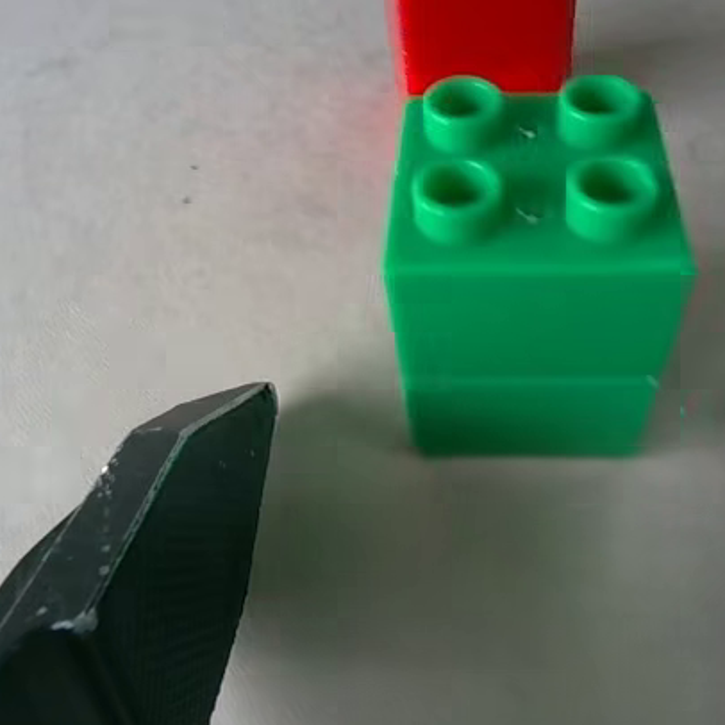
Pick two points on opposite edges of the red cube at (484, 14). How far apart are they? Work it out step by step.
True span ~ 3.1 cm
Opposite edges: (391, 14), (574, 14)
Span in the image = 574 - 391 = 183 px
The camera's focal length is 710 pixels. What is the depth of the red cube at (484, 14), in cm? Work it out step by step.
Depth = focal length * true span / span in the image = 710 * 3.1 / 183 = 12.0 cm
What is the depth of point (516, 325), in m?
0.078
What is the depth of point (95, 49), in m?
0.163
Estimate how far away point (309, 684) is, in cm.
8.1
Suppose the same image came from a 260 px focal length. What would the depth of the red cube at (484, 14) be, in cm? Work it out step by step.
Depth = focal length * true span / span in the image = 260 * 3.1 / 183 = 4.4 cm
